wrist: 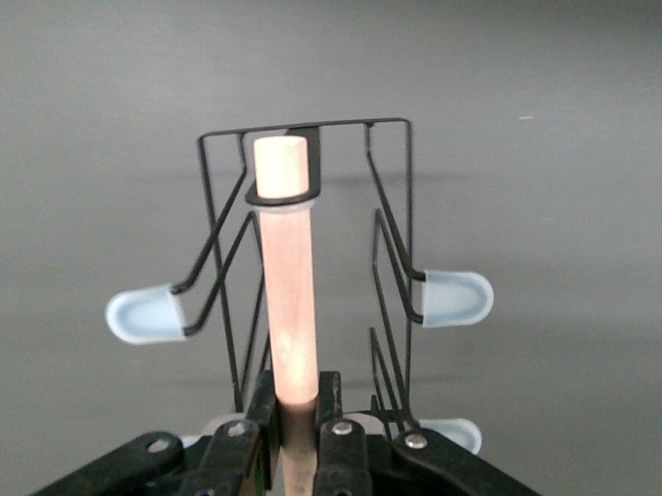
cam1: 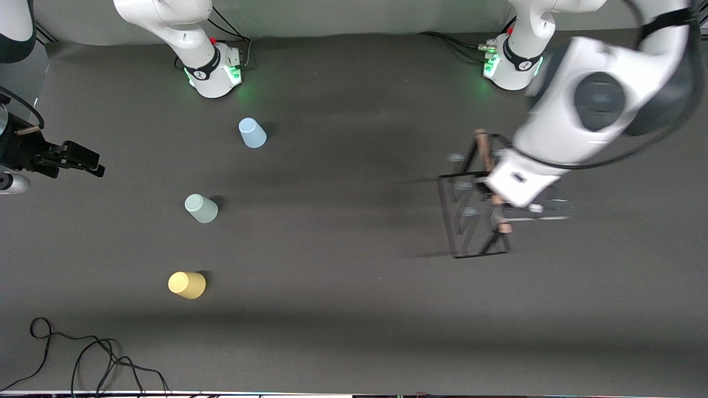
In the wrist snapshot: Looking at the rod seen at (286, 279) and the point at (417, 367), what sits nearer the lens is the rod seen at (286, 279).
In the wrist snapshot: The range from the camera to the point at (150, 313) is 6 inches.
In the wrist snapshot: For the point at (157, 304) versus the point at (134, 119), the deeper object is the point at (134, 119).
